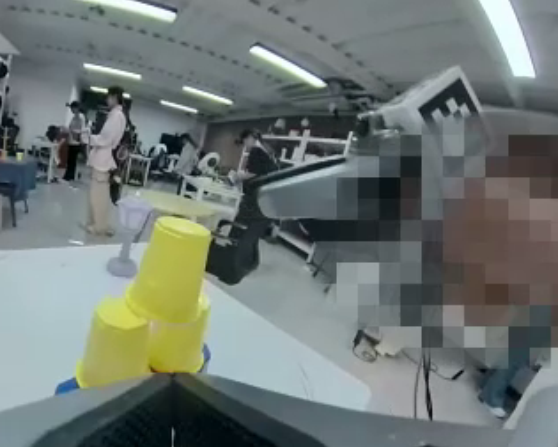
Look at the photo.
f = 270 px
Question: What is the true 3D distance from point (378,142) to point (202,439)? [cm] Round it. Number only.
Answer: 22

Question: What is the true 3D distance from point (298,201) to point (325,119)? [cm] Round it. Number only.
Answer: 540

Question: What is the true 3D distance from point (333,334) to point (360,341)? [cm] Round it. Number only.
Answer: 28

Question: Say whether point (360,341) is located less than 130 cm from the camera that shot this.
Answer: no

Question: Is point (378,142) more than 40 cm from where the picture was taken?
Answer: no

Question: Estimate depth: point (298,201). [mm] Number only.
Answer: 197

